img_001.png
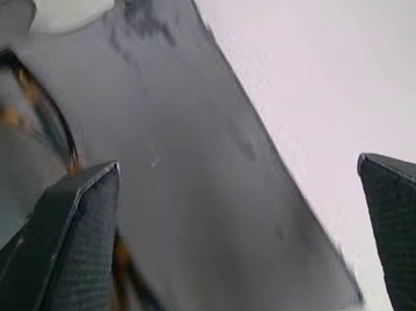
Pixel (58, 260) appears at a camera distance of 6.4 cm.
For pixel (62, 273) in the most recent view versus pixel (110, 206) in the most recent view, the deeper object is pixel (110, 206) in the most recent view.
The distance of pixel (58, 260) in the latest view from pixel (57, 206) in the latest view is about 1.2 cm.
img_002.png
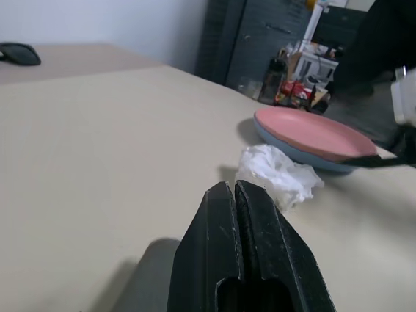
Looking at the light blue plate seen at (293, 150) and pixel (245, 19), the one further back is pixel (245, 19).
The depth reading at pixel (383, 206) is 35.6 cm.
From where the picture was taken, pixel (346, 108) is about 90.6 cm away.
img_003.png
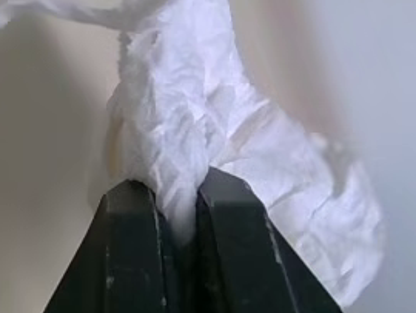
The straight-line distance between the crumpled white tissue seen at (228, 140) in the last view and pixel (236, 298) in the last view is 5.5 cm.
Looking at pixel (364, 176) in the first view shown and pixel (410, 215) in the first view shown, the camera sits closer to pixel (410, 215) in the first view shown.
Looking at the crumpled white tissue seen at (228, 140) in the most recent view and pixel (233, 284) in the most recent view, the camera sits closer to pixel (233, 284) in the most recent view.
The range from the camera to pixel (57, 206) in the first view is 7.3 cm.
